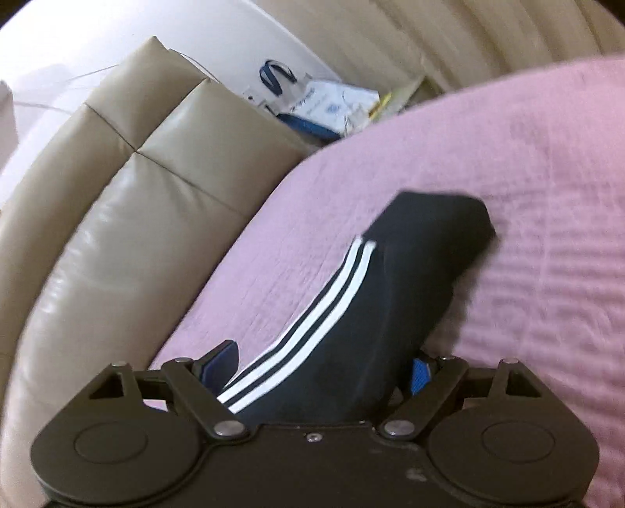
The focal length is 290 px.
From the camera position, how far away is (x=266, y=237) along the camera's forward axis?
17.38 inches

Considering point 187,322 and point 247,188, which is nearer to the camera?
point 187,322

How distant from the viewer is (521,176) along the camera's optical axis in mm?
137

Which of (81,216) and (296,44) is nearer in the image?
(81,216)

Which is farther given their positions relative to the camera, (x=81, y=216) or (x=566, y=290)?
(x=81, y=216)

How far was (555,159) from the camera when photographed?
121 mm

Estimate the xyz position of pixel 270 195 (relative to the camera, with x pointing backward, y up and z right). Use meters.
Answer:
(-0.634, 0.171, -0.105)

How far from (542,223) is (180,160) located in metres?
0.674

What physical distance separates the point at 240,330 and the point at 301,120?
799 millimetres

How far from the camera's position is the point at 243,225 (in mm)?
634

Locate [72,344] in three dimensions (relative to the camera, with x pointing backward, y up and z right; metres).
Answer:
(-0.462, -0.165, -0.549)

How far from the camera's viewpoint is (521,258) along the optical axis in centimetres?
11.2

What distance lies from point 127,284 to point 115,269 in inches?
1.70

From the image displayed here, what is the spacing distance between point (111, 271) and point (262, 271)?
0.413 m

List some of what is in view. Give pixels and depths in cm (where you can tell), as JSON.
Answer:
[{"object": "beige padded headboard", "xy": [117, 203], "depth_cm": 53.3}, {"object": "striped sleeve", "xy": [352, 313]}]

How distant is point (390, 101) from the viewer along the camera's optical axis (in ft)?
2.615

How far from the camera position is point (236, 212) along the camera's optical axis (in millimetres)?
626

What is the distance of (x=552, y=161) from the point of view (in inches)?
4.77
